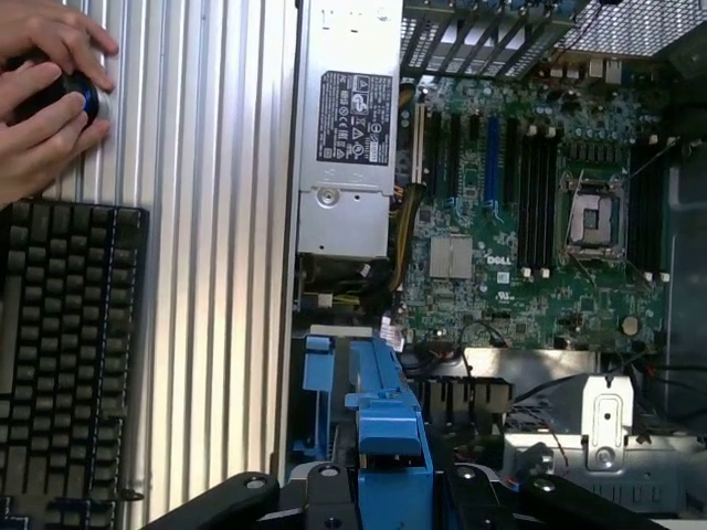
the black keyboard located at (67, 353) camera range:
422 millimeters
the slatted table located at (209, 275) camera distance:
465 millimeters
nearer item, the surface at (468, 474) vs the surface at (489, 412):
the surface at (468, 474)
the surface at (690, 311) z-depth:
452 millimeters
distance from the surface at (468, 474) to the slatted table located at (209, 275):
401 millimeters
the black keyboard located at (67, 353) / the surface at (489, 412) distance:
406 millimeters
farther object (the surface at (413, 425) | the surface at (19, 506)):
the surface at (19, 506)
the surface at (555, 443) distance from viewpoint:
383 millimeters
